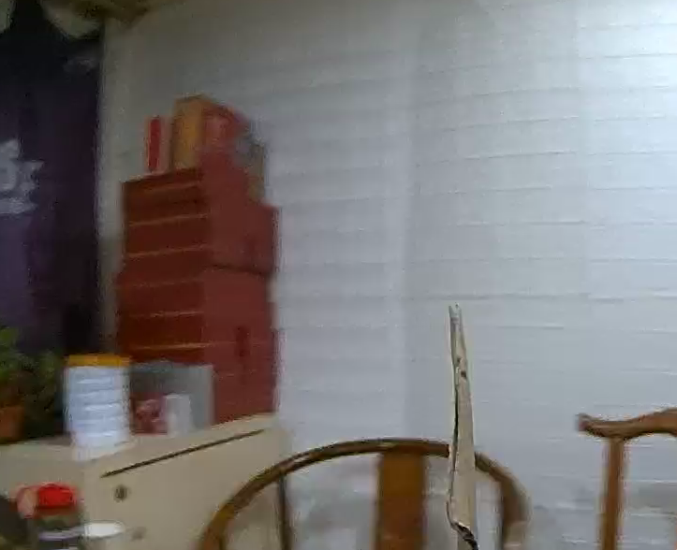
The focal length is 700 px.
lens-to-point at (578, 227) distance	4.7 feet
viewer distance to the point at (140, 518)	3.9 feet
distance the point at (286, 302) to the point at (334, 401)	0.9 feet
